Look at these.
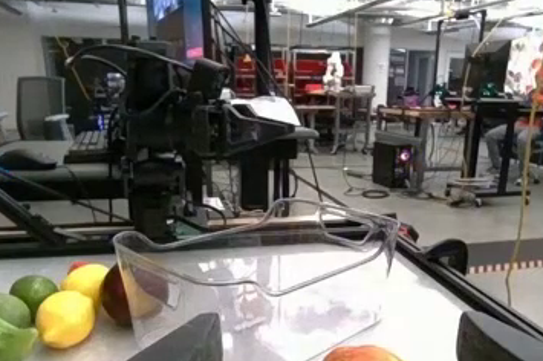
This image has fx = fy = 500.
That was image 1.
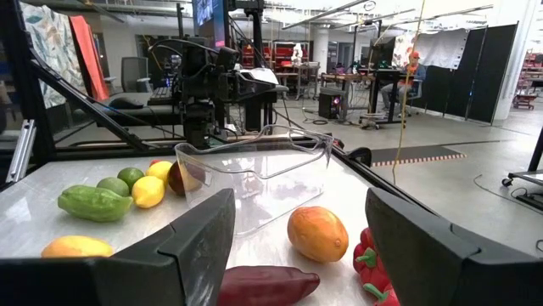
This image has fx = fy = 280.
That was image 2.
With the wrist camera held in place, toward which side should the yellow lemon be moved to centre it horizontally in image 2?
Right.
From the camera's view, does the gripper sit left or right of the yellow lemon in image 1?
Right.
